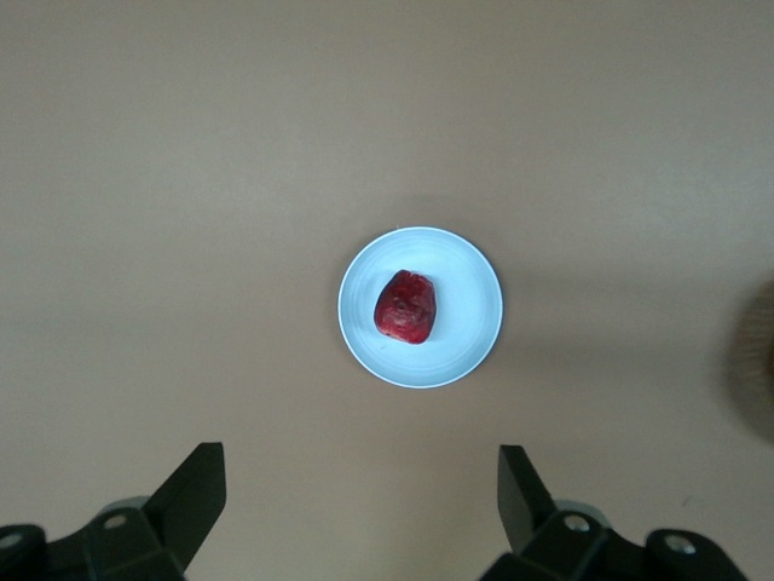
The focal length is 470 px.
**Which of the dark red apple or the blue plate at 468,297 would throw a shadow covering more area if both stood equally far from a single light?**
The blue plate

**True or false: the dark red apple is not smaller than the blue plate at 468,297 in real life?**
False

